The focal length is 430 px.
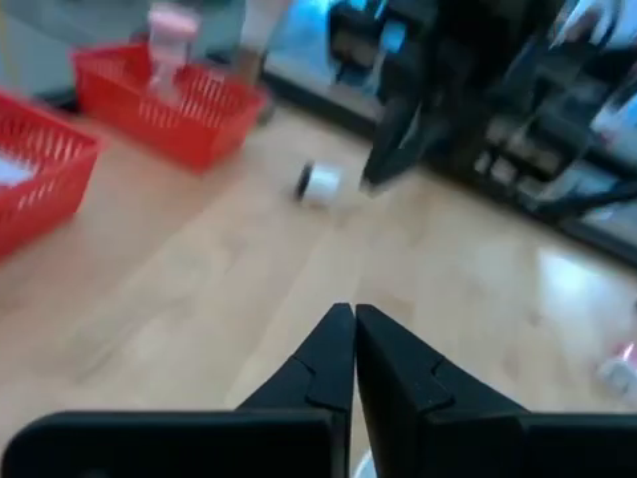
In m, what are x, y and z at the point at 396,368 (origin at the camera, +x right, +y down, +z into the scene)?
(0.013, 0.022, 0.071)

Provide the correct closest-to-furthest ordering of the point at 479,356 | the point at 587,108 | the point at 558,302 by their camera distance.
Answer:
the point at 587,108 < the point at 479,356 < the point at 558,302

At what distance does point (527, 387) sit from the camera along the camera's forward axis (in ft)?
1.045

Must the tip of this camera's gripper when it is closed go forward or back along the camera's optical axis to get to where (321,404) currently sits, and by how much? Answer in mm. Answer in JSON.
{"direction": "back", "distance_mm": 50}

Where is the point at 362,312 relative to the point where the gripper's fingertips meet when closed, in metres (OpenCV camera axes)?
(0.002, -0.003, -0.010)

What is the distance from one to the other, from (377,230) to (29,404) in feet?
1.016

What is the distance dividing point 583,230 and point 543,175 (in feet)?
1.206

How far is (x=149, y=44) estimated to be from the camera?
390mm

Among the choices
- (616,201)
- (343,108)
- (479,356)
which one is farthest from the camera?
(343,108)

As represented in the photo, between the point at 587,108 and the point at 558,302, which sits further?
the point at 558,302

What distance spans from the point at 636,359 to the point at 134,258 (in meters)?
0.392

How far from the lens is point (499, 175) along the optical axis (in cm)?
59.9

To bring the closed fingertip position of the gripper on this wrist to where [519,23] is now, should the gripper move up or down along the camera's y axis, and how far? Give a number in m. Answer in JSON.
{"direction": "up", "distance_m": 0.139}

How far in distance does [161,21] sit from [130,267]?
0.759 ft

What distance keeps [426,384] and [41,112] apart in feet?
0.996

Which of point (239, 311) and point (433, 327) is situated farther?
point (433, 327)

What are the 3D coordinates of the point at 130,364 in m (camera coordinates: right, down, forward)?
(-0.098, 0.065, 0.221)

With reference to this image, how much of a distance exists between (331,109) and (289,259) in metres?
0.330

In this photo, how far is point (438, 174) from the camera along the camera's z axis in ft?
1.943

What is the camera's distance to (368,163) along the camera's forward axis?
10.39 inches

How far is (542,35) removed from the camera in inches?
9.66

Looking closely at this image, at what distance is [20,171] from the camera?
0.277 meters

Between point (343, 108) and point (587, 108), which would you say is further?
point (343, 108)

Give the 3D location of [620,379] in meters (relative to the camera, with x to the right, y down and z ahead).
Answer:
(0.238, 0.110, 0.337)

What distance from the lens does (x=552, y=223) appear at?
0.566m

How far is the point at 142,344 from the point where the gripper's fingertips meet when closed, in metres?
0.167

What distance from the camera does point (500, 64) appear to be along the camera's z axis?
0.836 feet
